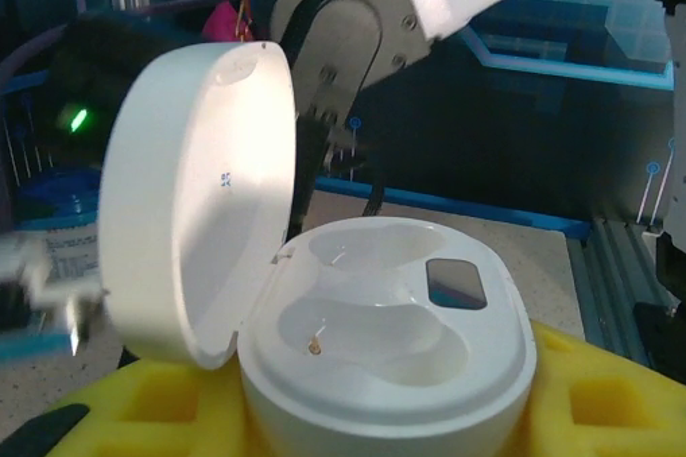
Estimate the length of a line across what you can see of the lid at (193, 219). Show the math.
Physical size ≈ 3.9 cm
Edge pixels: (179, 360), (211, 44)
Size in pixels = sqrt((211 - 179)^2 + (360 - 44)^2) = 318 px
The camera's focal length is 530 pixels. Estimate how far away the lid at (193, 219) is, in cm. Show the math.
Depth = focal length * physical size / size in pixels = 530 * 3.9 / 318 = 6.5 cm
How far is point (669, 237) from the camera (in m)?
0.431
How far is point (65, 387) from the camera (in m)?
0.406
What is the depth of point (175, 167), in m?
0.052
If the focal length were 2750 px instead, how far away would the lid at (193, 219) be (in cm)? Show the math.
Depth = focal length * physical size / size in pixels = 2750 * 3.9 / 318 = 33.7 cm
